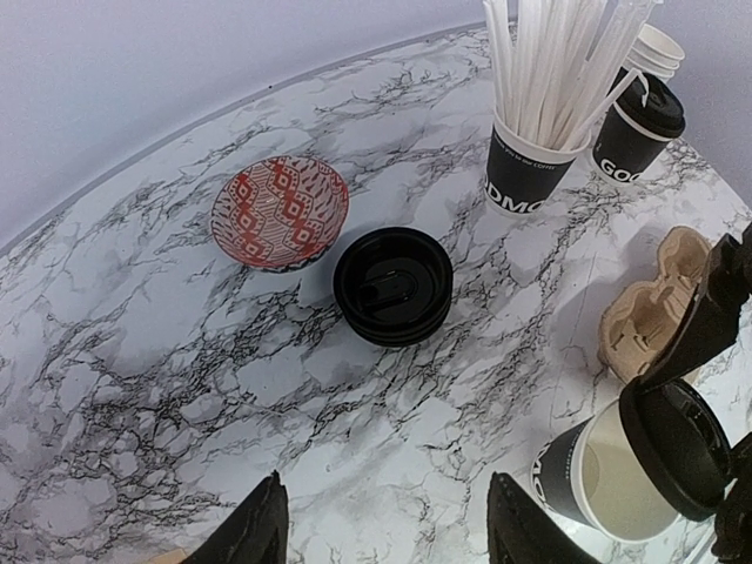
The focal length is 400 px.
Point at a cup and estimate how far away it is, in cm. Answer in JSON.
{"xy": [591, 481], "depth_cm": 17.5}
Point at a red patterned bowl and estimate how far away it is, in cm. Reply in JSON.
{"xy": [277, 216], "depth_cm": 36.4}
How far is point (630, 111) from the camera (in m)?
0.317
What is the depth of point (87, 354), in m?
0.311
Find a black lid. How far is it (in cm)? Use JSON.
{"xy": [393, 279], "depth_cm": 31.3}
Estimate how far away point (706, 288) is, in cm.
11.7
